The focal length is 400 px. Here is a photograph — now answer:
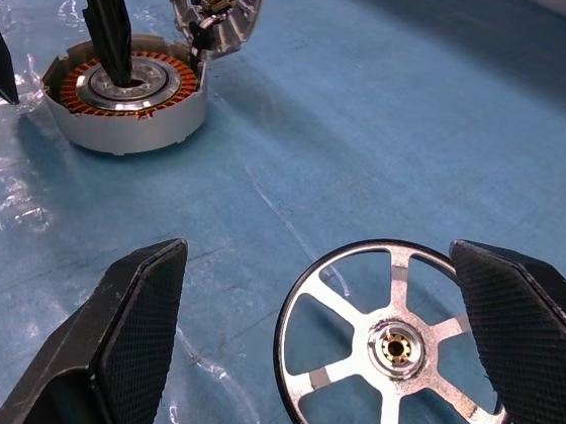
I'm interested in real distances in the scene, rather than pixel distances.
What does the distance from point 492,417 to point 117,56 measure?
0.793ft

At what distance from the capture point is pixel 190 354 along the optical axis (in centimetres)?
15.9

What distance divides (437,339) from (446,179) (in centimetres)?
13.4

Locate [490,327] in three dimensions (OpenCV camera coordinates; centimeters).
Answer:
(4.5, 2.5, 8.6)

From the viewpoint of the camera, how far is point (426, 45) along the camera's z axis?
37.2cm

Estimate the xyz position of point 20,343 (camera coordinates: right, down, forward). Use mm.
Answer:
(-106, 53, 156)

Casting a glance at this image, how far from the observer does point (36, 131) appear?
9.46 inches

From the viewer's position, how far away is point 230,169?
23.3 cm

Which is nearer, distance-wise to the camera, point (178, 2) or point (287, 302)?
point (287, 302)

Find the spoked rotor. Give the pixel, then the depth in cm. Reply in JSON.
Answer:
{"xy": [392, 349], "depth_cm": 13.7}

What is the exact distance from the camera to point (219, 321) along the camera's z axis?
16.9 cm

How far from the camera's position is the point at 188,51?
256mm

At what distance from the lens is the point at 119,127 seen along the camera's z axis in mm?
211

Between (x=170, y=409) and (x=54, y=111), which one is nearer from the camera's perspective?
(x=170, y=409)

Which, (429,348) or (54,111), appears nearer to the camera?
(429,348)

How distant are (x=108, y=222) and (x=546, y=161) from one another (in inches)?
11.09

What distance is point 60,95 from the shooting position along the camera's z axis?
0.741 ft

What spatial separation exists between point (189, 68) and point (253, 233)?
4.89 inches
